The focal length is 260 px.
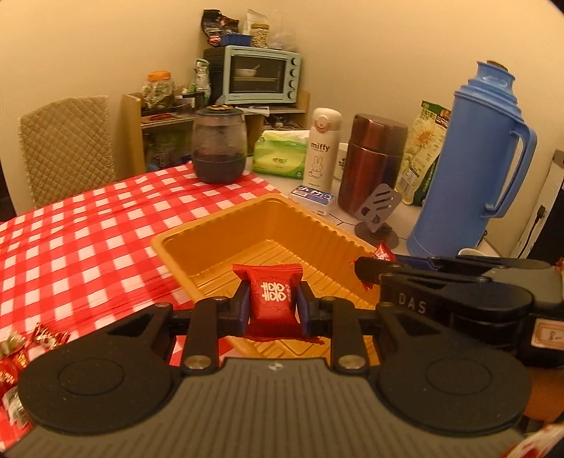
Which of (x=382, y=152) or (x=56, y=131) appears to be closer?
(x=382, y=152)

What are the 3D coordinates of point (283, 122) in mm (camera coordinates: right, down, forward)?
(50, -542, 1358)

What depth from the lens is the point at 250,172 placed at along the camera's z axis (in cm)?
65.1

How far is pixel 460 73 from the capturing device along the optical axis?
0.648m

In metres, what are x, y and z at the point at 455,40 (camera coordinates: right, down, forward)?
(0.650, -0.651, 0.595)

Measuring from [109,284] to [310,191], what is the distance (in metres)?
0.395

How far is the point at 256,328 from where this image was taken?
13.0 cm

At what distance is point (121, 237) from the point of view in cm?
38.4

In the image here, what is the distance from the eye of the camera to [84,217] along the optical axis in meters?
0.416

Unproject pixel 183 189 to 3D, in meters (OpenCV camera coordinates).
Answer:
(-0.190, -0.069, 0.529)

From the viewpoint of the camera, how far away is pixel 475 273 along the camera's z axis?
0.454 ft

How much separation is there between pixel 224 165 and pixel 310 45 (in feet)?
3.476

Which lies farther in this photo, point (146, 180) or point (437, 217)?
point (146, 180)

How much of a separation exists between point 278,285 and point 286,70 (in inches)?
53.52

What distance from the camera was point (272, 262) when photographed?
374 millimetres

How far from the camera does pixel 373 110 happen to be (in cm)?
103.2

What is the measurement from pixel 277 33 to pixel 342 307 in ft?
4.732

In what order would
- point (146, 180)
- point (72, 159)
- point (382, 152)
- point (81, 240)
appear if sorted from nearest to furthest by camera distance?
point (81, 240), point (382, 152), point (146, 180), point (72, 159)

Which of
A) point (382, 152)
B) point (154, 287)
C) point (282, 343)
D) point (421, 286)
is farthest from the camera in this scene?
point (382, 152)

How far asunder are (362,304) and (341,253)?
0.074 meters

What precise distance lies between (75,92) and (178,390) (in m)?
1.379

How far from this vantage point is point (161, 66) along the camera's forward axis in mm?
1077

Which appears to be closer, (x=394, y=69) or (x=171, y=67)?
(x=394, y=69)
